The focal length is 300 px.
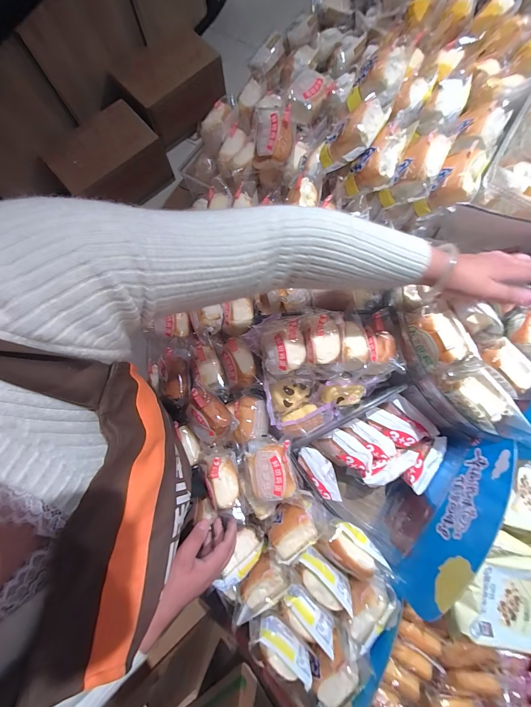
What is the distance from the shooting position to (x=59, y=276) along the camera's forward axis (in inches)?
7.75

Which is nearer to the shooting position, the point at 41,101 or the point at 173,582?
the point at 173,582

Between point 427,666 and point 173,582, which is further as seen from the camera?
point 427,666

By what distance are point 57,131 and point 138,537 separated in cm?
170.4

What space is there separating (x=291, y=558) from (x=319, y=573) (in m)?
0.047

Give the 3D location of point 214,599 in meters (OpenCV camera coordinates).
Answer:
(-0.143, 0.687, 0.836)

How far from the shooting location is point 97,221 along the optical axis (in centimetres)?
21.8

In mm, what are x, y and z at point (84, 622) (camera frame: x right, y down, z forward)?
(-141, 209, 233)

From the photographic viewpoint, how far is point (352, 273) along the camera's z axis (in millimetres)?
376

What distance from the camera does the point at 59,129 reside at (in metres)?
1.297

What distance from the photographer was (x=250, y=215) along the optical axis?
1.051 ft

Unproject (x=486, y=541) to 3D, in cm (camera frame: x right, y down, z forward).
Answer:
(28.0, 23.8, 37.9)

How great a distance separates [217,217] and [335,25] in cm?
79.7

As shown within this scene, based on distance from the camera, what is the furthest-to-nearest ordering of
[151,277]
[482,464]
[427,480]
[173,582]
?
[427,480] > [482,464] > [173,582] > [151,277]

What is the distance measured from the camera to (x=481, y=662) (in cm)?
46.4

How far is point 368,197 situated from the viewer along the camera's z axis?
550 mm

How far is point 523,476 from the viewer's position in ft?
1.536

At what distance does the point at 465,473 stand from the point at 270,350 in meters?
0.363

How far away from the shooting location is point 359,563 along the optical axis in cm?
45.6

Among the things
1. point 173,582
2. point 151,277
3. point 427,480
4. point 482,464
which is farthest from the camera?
point 427,480

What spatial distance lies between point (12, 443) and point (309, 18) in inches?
38.87

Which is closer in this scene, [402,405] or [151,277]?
[151,277]

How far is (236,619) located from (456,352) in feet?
1.763
